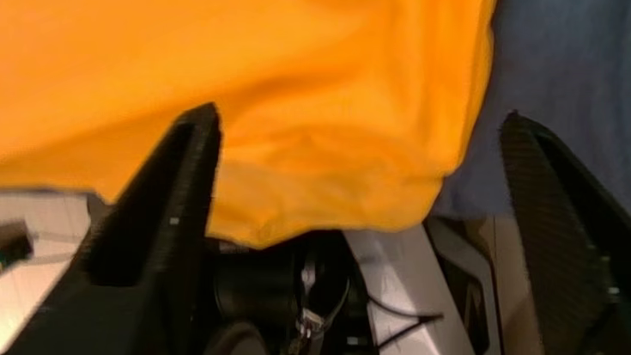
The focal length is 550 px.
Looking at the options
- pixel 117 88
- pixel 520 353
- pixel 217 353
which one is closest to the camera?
pixel 117 88

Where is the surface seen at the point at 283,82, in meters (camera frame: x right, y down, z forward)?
(-0.014, -0.040, 0.232)

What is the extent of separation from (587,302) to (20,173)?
0.323 m

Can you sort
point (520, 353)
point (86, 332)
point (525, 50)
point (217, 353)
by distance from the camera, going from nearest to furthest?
1. point (86, 332)
2. point (525, 50)
3. point (217, 353)
4. point (520, 353)

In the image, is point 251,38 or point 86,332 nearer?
point 86,332

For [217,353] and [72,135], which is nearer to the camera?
[72,135]

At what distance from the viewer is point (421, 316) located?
612mm

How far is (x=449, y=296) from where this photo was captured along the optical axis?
0.628 metres

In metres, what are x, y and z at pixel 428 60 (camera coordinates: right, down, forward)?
(0.038, -0.040, 0.185)

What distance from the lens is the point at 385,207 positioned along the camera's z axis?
9.39 inches

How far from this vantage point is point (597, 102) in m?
0.192

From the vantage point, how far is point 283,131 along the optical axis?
23.9 cm

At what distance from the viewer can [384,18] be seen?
0.646 ft

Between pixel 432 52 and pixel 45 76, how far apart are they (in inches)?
7.86

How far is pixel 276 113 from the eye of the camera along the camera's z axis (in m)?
0.237

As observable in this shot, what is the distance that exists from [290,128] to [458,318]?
0.471 meters

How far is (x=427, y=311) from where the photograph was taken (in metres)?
0.615

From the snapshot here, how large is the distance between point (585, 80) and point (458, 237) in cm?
44.7

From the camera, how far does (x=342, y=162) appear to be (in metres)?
0.232

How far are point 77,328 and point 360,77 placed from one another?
0.159 metres

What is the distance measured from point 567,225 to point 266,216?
0.206 m

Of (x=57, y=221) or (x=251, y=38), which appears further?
(x=57, y=221)

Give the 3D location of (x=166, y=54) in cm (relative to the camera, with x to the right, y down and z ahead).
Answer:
(-6.8, -5.6, 24.7)
